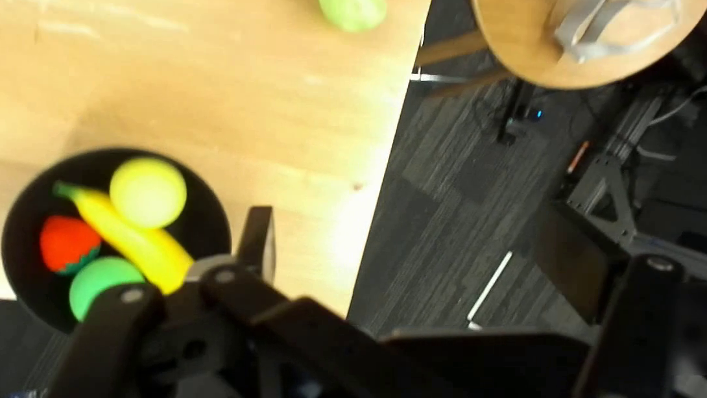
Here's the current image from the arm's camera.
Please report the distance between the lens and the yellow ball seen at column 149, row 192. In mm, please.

380 mm

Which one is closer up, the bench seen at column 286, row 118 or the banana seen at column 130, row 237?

the banana

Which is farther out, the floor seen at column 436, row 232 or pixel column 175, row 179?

the floor seen at column 436, row 232

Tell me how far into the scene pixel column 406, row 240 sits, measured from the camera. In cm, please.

146.4 cm

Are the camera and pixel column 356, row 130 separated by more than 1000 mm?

no

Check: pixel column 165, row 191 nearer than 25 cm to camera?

no

